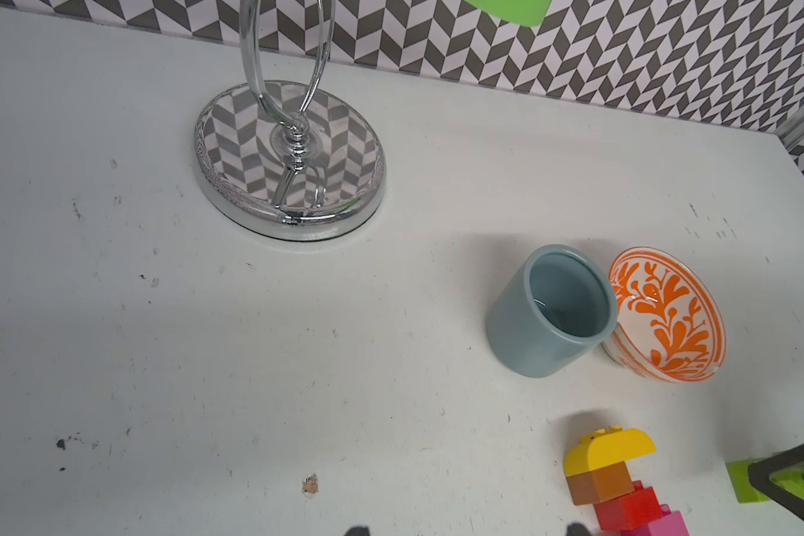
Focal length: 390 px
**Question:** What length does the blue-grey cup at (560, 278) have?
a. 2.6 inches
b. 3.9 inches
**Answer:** b

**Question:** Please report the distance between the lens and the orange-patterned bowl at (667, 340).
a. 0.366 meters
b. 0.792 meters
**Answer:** a

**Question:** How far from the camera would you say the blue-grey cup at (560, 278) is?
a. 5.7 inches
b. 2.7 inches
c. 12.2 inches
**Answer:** c

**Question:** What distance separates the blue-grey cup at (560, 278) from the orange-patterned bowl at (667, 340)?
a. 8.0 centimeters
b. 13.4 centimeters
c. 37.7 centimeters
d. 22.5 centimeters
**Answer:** b

